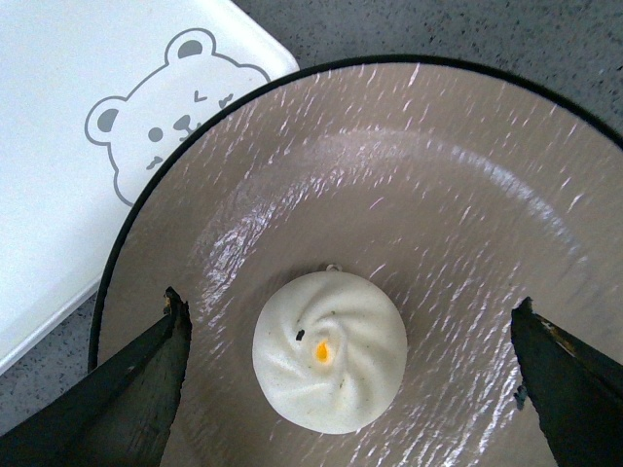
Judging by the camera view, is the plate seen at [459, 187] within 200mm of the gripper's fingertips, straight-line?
Yes
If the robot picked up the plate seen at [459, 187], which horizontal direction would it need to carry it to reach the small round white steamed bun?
left
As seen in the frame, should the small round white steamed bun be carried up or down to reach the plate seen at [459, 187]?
up
